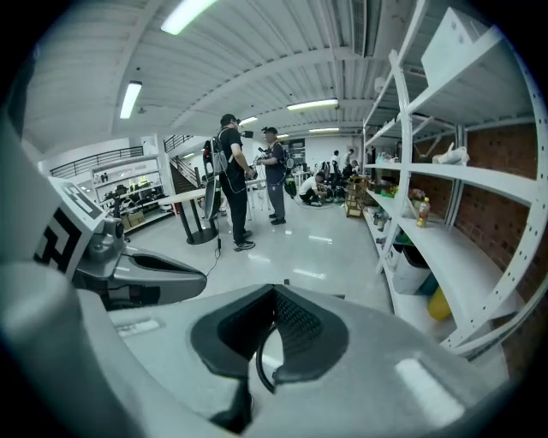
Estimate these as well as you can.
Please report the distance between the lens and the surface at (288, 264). Roughly 131.4 cm.
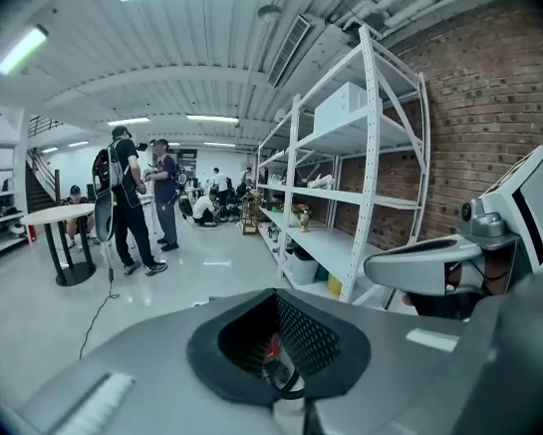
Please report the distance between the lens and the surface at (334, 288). Roughly 111.1 cm.
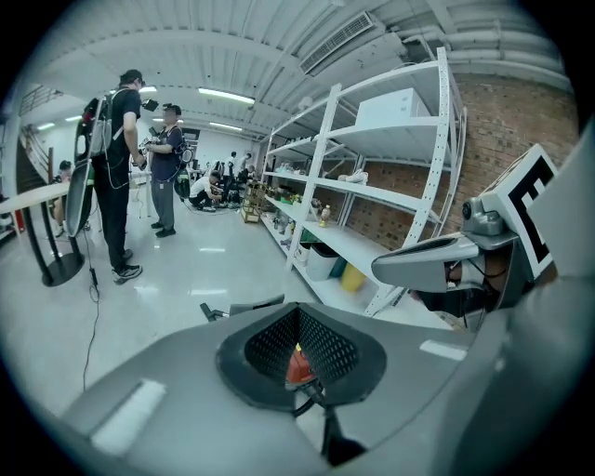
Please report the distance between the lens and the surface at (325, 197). Roughly 195.7 cm.
